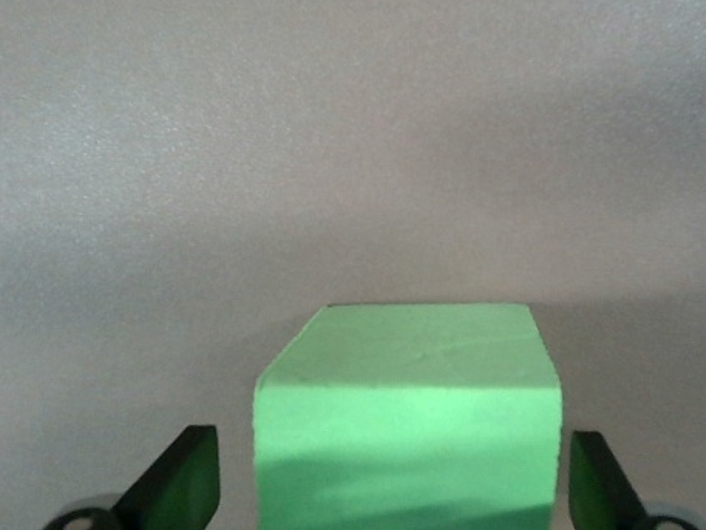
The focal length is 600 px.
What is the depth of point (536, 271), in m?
0.168
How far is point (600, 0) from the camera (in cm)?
15.6
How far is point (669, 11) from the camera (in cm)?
15.5
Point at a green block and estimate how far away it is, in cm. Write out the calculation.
Pixel: (408, 419)
Opposite edges: (255, 451), (558, 451)
Size in the image = 558 - 255 = 303 px
Real size ≈ 5.7 cm
Depth = focal length · real size / size in the image = 600 · 5.7 / 303 = 11.3 cm
